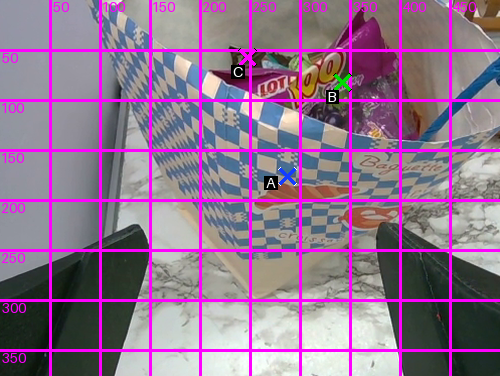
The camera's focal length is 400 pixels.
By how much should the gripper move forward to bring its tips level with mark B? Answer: 15.4 cm
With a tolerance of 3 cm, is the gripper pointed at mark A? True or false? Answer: false
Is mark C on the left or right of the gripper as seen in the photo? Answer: left
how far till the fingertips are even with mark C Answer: 32.5 cm
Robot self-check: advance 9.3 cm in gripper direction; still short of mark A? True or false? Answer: false
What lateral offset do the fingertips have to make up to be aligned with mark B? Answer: 5.3 cm to the right
